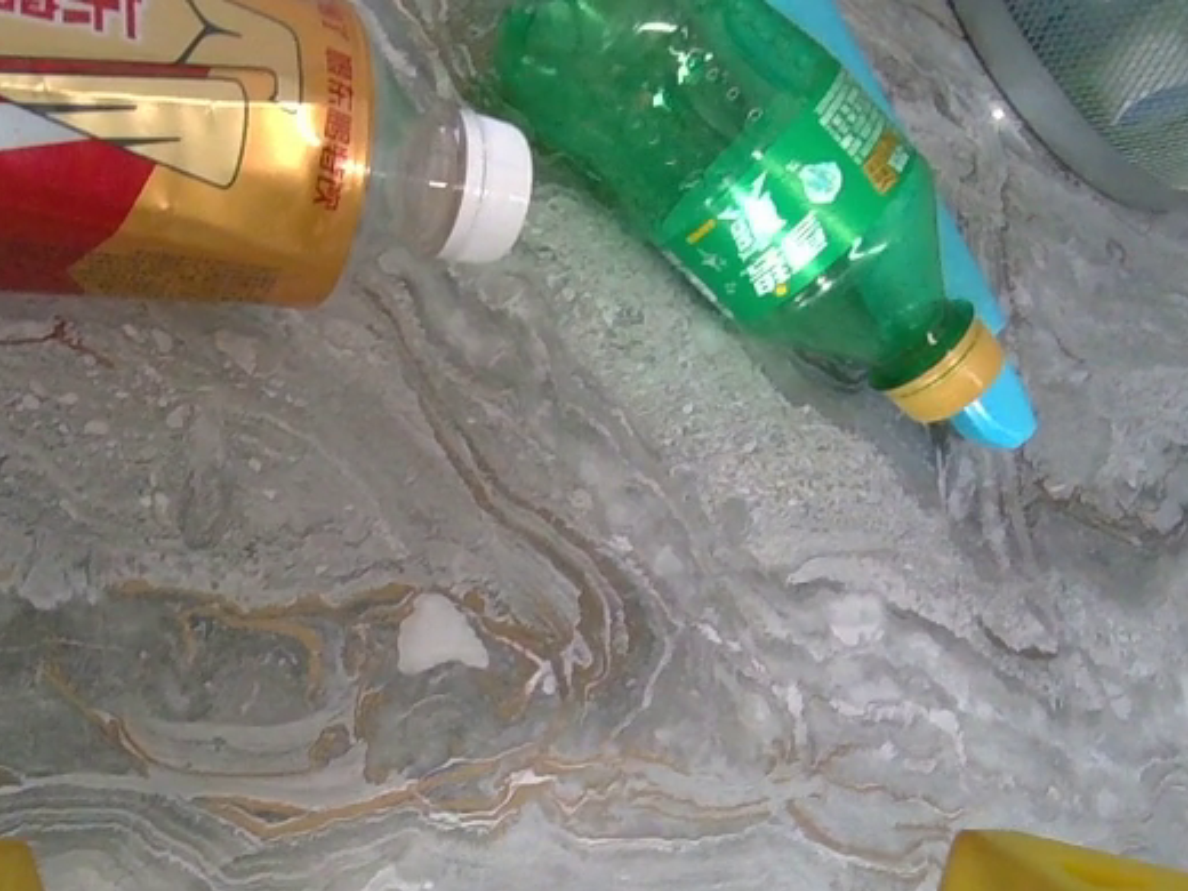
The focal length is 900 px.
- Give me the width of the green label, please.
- 3.7 centimetres.
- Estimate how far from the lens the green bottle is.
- 20.9 centimetres.
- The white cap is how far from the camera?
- 18.0 centimetres.
